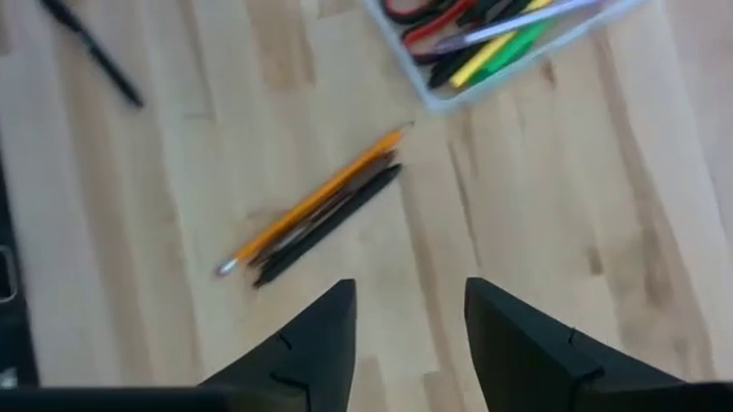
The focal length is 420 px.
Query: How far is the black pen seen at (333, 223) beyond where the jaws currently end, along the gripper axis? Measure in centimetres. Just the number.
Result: 20.4
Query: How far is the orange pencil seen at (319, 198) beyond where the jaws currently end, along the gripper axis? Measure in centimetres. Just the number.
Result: 21.3
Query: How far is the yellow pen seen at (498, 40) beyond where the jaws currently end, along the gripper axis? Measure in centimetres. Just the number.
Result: 24.0
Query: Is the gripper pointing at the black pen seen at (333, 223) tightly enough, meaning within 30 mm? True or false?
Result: false
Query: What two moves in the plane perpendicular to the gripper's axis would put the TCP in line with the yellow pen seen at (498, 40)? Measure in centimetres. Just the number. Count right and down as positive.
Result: +7.6, -7.9
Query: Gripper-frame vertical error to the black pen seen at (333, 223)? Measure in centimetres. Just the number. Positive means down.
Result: +5.0
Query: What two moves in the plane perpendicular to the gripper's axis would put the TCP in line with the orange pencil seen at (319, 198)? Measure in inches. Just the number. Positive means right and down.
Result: -2.2, +1.3
